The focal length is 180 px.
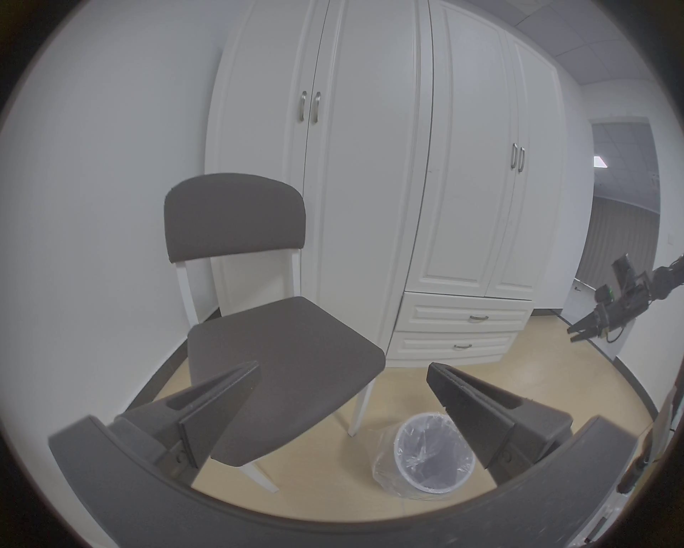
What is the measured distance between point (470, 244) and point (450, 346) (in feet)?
1.674

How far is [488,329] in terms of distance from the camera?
2.442 ft

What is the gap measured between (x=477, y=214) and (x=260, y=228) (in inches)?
29.14

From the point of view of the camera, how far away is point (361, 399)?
45.1 cm

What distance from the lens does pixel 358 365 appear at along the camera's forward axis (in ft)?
1.166

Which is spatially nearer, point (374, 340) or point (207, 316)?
point (374, 340)

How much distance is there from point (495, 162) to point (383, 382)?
1.043 meters

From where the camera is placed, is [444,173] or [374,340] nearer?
[444,173]

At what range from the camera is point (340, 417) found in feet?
2.004

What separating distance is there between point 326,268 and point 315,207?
0.217 m

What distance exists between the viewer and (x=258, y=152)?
0.521 meters

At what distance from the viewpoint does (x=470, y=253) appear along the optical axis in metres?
0.630

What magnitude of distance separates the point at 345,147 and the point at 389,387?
3.215ft

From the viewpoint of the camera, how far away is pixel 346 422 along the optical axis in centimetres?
58.9

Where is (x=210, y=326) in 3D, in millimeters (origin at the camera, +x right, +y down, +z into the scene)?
(-335, 132, 402)

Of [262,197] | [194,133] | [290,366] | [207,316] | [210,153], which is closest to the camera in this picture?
[290,366]

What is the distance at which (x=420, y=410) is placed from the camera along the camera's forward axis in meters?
0.641

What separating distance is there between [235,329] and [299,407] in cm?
25.9

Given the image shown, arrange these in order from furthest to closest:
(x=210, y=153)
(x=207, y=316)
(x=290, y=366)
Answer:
(x=207, y=316) → (x=210, y=153) → (x=290, y=366)

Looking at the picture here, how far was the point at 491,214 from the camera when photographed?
0.568 m

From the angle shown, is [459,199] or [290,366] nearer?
[290,366]

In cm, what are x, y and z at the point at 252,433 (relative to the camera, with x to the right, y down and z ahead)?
(-13.0, 23.1, 19.9)

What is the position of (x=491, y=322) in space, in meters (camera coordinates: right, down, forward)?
(0.731, 0.233, 0.728)
